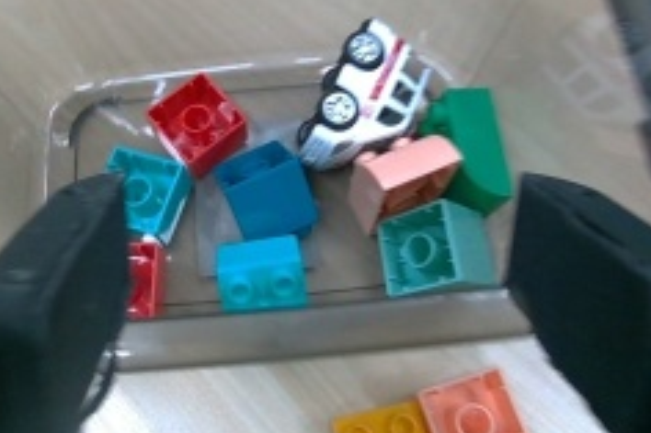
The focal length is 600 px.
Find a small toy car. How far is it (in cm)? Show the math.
Location: (371, 89)
Edges: (325, 170), (404, 41)
Size in pixels = √((404 − 325)² + (170 − 41)²) = 151 px
Real size ≈ 6.1 cm
Distance from the camera = focal length × real size ÷ size in pixels = 600 × 6.1 ÷ 151 = 24.2 cm
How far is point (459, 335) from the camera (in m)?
0.120
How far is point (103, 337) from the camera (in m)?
0.085
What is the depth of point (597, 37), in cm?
17.8
